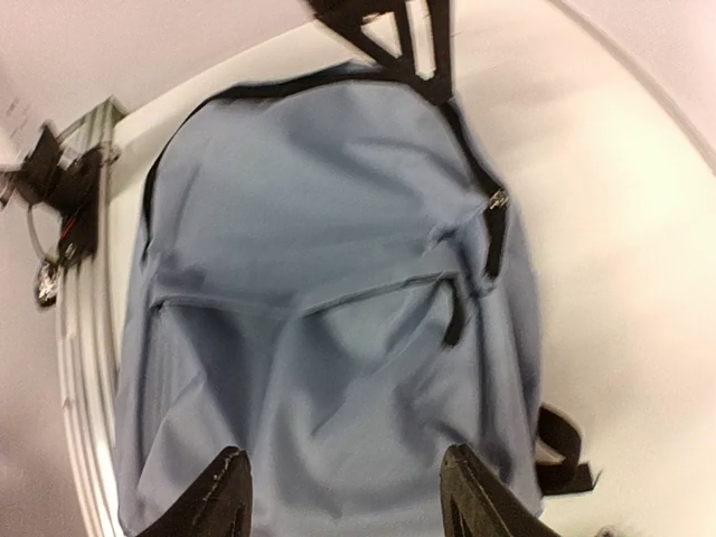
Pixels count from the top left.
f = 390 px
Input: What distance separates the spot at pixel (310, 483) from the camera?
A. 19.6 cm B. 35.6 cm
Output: A
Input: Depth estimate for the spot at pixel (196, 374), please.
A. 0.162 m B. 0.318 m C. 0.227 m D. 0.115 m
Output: C
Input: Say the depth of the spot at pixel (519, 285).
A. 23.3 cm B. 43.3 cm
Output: A
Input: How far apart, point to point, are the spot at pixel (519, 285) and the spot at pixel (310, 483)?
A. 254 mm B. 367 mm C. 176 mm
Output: C
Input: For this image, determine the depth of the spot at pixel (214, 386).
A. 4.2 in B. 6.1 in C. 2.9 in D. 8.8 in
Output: D
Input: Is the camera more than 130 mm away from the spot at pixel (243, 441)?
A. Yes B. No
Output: A
